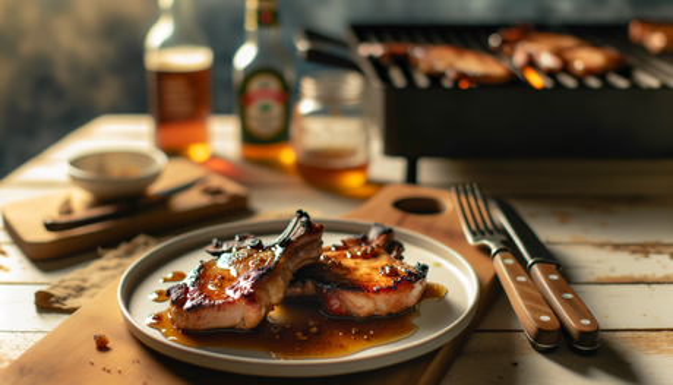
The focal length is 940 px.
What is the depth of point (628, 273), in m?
0.805
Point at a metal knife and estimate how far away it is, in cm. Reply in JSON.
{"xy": [113, 210], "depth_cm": 86.6}
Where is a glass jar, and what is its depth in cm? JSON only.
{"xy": [331, 131], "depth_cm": 103.8}
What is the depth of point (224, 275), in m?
0.667
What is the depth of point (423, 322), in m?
0.662
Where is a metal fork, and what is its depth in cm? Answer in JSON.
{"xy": [506, 268], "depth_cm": 71.1}
